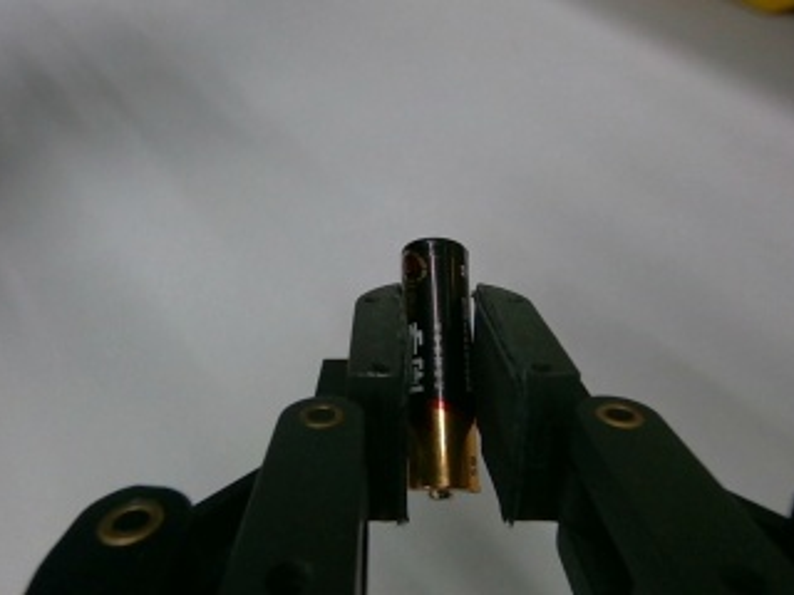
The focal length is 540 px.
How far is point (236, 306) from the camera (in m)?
0.174
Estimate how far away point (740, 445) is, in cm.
13.3
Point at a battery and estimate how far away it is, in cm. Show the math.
Location: (437, 360)
Edges: (434, 238), (444, 493)
Size in pixels = sqrt((444 - 434)^2 + (493 - 238)^2) = 255 px
Physical size: about 4.2 cm
Distance from the camera = focal length * physical size / size in pixels = 540 * 4.2 / 255 = 8.9 cm
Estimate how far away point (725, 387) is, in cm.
14.0
